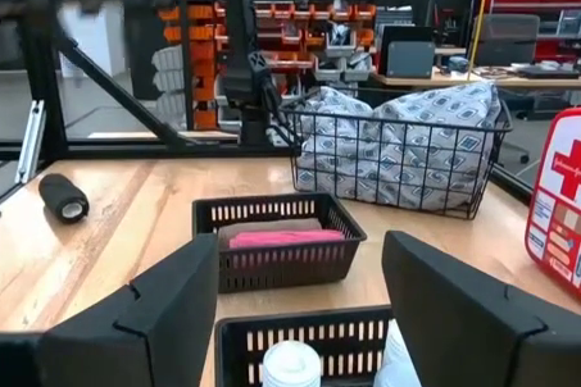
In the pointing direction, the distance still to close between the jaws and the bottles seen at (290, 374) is 7.4 centimetres.
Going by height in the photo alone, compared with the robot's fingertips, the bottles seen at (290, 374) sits lower.
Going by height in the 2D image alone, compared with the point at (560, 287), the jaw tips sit higher.
